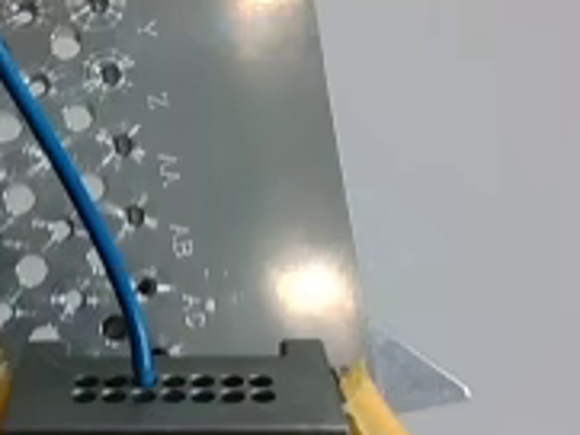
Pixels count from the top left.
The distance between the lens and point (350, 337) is 11.0 inches.
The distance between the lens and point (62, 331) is 10.1 inches.
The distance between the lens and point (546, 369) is 12.4 inches.
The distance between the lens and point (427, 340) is 12.0 inches.
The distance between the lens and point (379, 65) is 12.1 inches.
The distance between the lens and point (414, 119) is 12.2 inches.
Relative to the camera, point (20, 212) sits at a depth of 10.1 inches.
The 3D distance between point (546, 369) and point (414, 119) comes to 3.5 inches.
